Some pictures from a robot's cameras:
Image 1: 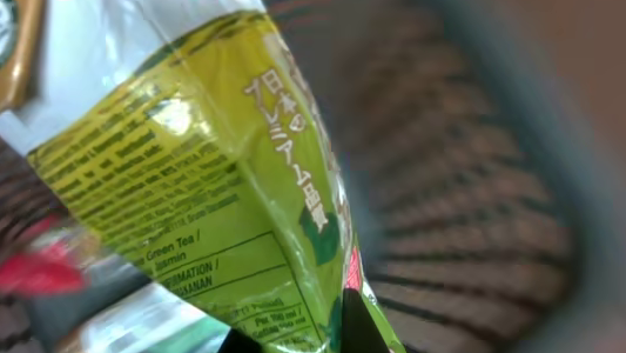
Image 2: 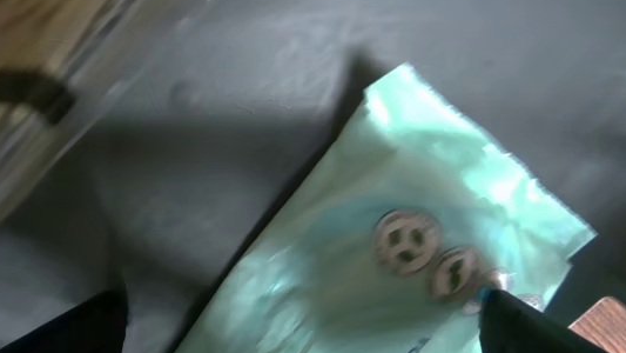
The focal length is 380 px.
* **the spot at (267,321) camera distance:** 3.6 inches
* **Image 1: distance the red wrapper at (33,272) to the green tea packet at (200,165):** 13.4 inches
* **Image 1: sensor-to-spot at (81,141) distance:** 2.3 inches
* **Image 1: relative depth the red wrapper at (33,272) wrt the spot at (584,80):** -7.3 inches
